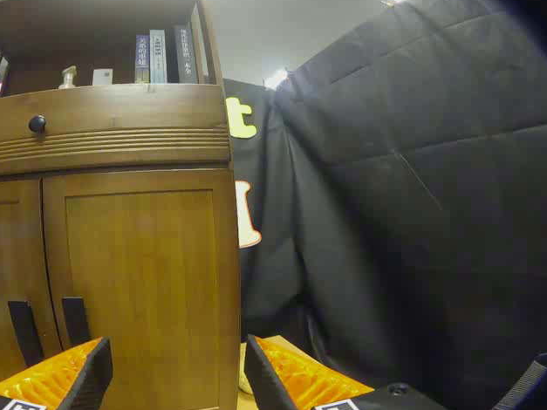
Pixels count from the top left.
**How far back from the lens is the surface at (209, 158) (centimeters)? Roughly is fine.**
The depth is 39 cm.

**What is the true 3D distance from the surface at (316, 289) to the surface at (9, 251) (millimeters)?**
Around 1082 mm.

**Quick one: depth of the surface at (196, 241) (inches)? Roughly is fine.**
14 in, roughly.

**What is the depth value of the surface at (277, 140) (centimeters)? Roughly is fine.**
The surface at (277, 140) sits about 133 cm away.

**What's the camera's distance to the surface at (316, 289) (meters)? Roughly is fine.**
Estimated at 1.12 m.

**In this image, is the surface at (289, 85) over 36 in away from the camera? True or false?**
true

